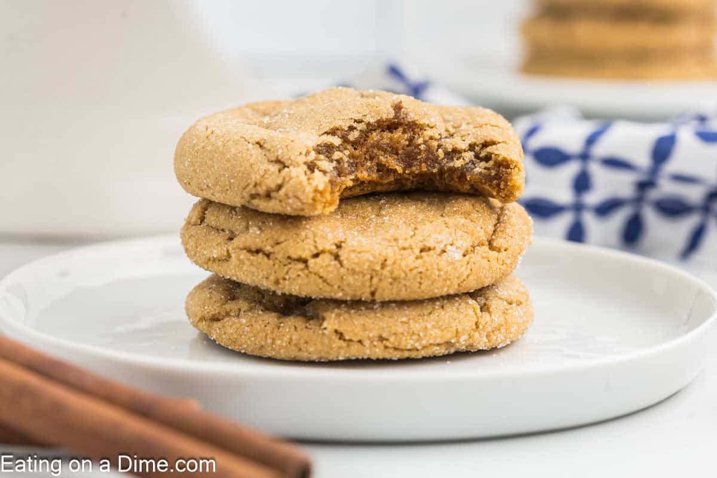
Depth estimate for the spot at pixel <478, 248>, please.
About 29.1cm
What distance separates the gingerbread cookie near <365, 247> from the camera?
About 27.7cm
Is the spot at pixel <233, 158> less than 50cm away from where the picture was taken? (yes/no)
Yes
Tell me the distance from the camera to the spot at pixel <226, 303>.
About 29.8cm
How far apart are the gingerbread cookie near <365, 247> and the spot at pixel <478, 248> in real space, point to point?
About 2.9cm
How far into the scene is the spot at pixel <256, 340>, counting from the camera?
About 28.6cm
